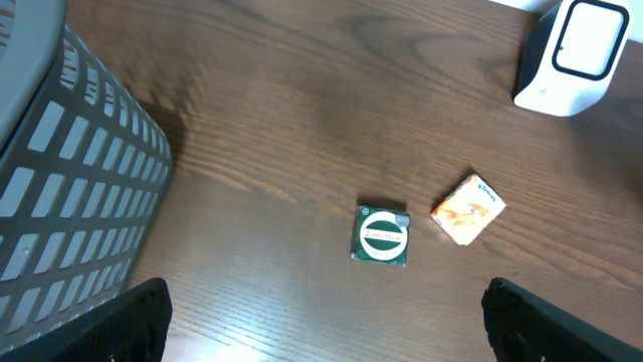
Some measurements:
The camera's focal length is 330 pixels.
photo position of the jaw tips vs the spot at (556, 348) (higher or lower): Higher
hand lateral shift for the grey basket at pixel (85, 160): Left: 0.15 metres
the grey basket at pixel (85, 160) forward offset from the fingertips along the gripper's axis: 0.12 metres
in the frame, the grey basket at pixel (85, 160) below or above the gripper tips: Above
